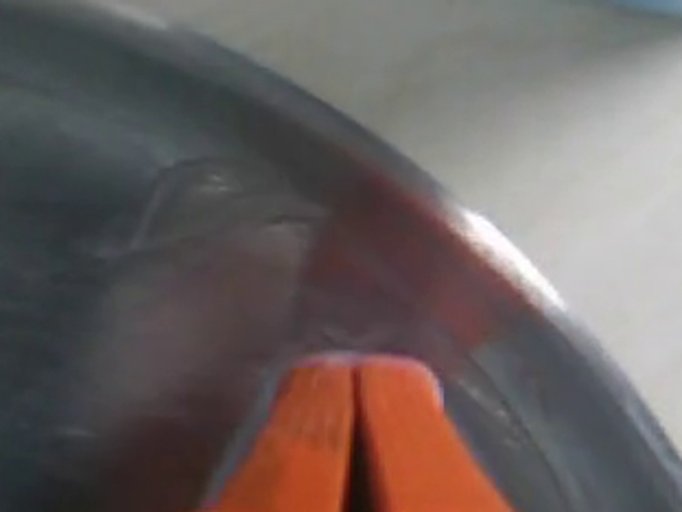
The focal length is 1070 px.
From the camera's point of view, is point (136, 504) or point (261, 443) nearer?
point (261, 443)

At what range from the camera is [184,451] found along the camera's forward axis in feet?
0.430

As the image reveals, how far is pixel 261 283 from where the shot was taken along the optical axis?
13.0cm

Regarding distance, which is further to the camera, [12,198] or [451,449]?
[12,198]

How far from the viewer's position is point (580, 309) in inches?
5.64

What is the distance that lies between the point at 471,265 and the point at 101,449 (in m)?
0.049

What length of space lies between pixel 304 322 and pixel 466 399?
22 mm

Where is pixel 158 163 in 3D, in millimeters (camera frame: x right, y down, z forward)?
(-21, -11, 123)

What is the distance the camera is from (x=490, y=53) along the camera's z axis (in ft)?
0.454

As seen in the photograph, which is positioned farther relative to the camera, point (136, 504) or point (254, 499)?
point (136, 504)

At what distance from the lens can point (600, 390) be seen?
0.134 metres

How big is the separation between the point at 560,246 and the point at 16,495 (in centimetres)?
7.3

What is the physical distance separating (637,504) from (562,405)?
1.6cm

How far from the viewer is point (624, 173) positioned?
0.473 ft

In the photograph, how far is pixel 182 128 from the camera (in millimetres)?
123

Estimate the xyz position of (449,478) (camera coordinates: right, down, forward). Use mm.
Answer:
(9, 19, 93)

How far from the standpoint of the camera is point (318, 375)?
113 mm

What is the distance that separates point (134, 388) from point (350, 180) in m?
0.035

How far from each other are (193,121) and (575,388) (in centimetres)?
5.7

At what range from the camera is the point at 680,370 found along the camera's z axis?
0.148 m

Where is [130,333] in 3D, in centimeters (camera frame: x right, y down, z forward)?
(-2.5, 0.9, 12.8)
